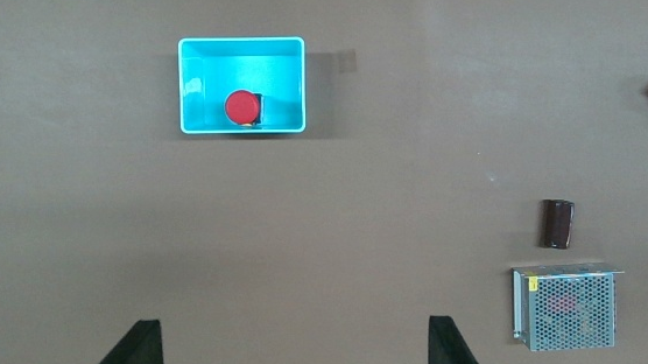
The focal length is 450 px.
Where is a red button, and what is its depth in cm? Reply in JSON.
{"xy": [244, 105], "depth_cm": 51.9}
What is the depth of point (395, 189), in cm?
60.3
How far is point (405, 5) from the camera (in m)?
0.583
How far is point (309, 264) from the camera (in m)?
0.610
